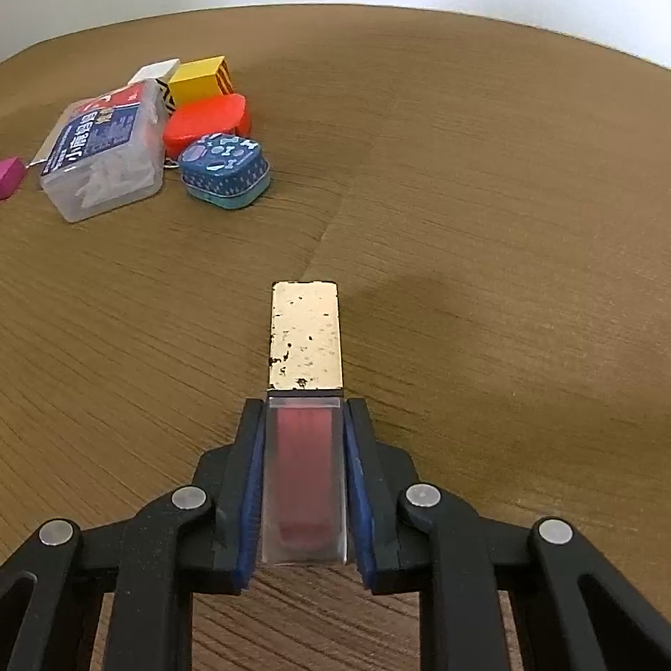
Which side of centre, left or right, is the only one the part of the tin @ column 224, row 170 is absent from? right
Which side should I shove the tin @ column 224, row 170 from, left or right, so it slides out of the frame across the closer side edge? right
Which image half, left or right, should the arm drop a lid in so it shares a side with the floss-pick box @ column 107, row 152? left
